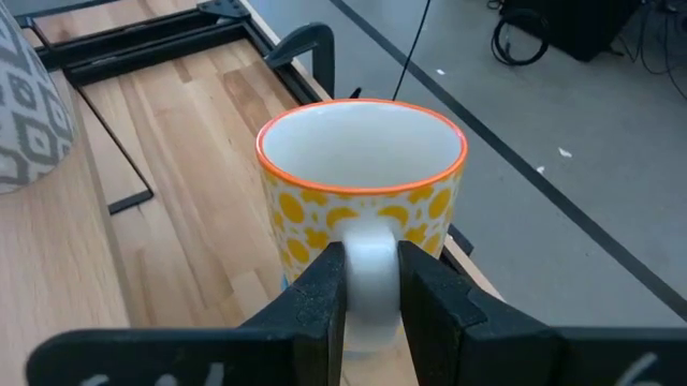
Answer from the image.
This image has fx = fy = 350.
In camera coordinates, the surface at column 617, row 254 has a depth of 1.321 meters.
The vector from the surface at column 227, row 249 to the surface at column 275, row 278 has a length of 0.054 meters.
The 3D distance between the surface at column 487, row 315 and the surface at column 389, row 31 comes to 2.291 meters.
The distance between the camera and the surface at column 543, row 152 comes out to 1.597 meters.
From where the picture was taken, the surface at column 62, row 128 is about 0.179 meters away.
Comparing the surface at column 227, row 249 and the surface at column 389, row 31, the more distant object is the surface at column 389, row 31.
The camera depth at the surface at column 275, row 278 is 0.307 meters.
